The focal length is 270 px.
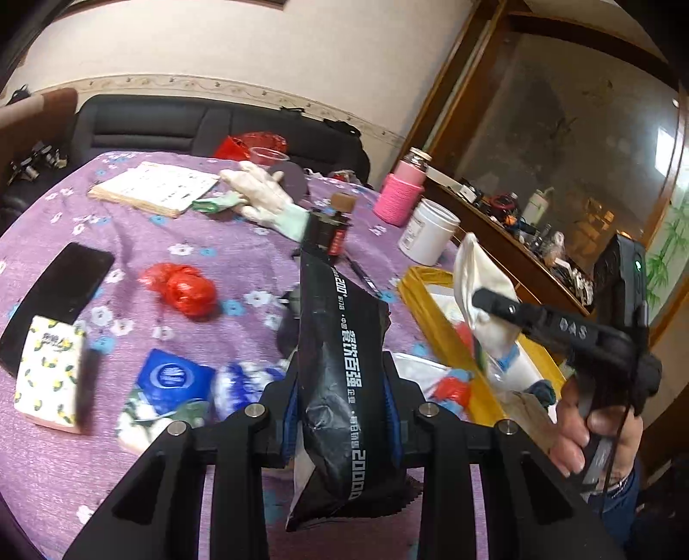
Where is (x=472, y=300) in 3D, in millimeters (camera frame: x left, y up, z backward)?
(-109, -9, -205)

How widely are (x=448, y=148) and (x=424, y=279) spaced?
53.73 inches

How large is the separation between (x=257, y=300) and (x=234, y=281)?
3.3cm

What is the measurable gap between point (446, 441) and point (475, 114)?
1770mm

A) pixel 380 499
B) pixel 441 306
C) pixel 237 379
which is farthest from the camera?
pixel 441 306

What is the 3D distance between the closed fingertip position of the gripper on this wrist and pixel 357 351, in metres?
0.03

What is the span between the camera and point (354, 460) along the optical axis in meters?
0.07

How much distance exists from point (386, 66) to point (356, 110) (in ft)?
1.33

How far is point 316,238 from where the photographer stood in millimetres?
325

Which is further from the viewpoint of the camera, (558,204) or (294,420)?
(558,204)

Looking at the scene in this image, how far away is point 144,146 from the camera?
2.941 feet

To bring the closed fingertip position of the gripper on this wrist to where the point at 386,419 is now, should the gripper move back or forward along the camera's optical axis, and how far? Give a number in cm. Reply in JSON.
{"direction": "back", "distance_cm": 4.5}

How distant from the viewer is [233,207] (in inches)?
13.97

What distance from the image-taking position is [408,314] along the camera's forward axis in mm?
338

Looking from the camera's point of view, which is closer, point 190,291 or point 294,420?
point 294,420

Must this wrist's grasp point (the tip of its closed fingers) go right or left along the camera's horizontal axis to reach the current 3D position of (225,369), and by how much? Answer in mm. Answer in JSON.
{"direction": "left", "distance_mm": 77}

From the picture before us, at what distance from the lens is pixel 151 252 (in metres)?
0.23

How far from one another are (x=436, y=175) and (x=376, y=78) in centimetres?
84.9

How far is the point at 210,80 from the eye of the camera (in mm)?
1013

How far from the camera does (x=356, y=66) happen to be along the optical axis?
1.26 m

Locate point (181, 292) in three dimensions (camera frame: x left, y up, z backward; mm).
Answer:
(130, -2, -184)

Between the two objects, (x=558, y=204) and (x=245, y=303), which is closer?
(x=245, y=303)

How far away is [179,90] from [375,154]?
1413mm

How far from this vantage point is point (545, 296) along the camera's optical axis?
31.42 inches

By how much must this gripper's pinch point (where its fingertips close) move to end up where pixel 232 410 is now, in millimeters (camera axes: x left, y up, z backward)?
(65, -36, -3)

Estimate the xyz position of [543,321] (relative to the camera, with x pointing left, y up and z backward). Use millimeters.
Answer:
(-132, -21, -138)

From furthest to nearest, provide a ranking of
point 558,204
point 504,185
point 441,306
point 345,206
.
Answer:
point 504,185
point 558,204
point 441,306
point 345,206
